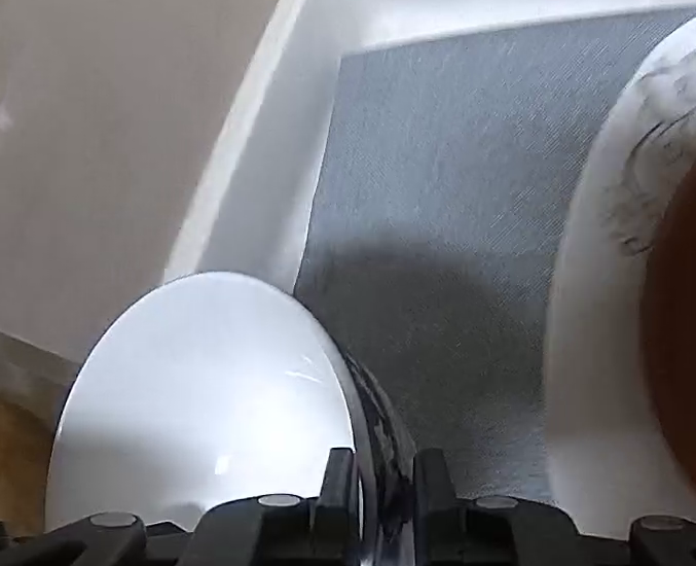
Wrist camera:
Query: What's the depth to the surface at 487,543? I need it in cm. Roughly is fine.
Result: 9cm, roughly.
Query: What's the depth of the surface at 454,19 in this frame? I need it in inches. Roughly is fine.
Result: Looks like 13in.
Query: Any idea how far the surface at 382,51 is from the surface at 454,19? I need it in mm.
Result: I get 37mm.
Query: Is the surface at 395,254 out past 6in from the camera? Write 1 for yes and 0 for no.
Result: 1
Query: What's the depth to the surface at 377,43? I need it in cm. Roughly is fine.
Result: The depth is 35cm.
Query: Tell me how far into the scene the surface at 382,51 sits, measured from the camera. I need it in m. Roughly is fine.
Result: Maybe 0.34m.
